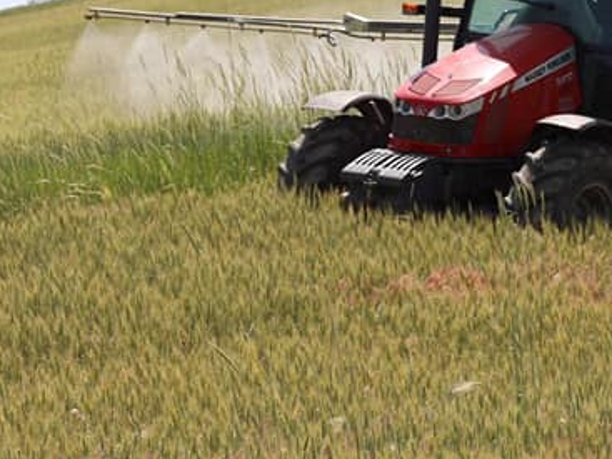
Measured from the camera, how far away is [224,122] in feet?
49.7

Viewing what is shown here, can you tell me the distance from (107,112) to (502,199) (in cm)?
763

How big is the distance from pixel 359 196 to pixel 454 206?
0.71m

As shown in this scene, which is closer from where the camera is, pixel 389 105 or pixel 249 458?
pixel 249 458

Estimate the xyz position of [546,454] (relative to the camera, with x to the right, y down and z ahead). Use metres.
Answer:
(0.86, 0.81, 6.23)

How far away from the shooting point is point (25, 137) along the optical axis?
52.0 feet

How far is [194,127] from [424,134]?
4562mm

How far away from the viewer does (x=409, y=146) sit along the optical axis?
1098cm

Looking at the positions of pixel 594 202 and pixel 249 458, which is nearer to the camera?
pixel 249 458

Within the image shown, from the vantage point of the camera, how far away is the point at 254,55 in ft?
57.2

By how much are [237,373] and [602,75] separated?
3.84 metres

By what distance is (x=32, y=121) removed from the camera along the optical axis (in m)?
17.2

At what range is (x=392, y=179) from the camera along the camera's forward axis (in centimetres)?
1074

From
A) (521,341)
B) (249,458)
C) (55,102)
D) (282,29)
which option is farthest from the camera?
(55,102)

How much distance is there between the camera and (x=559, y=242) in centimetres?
977

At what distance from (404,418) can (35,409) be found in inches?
68.5

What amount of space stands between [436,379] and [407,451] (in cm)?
121

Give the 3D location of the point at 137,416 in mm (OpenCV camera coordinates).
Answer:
(-704, 785, 7453)

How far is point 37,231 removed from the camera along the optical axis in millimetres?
11782

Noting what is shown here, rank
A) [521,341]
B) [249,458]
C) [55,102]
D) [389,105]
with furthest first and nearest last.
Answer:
[55,102]
[389,105]
[521,341]
[249,458]

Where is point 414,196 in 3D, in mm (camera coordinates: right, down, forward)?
(664, -205, 10758)

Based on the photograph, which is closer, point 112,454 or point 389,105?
point 112,454

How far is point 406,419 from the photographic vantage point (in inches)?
273
